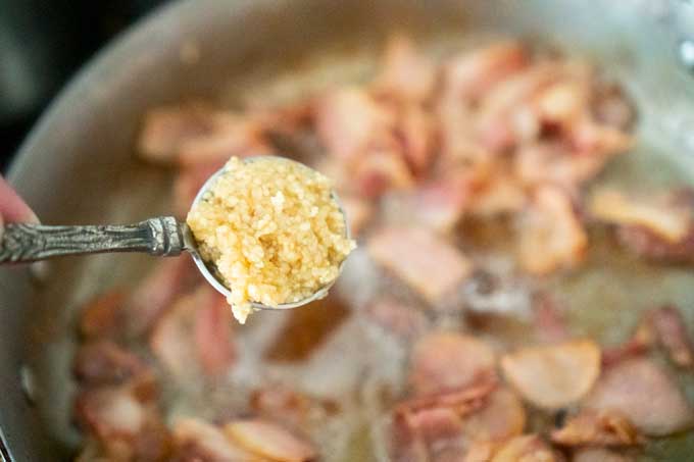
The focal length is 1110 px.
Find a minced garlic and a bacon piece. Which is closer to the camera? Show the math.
Minced garlic: at (270, 233), depth ≈ 29.2 cm
Bacon piece: at (198, 136), depth ≈ 39.4 cm
Depths: 29.2 < 39.4
Closer to the camera: minced garlic
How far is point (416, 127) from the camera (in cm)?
38.8
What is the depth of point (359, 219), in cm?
37.8
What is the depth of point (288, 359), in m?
0.36
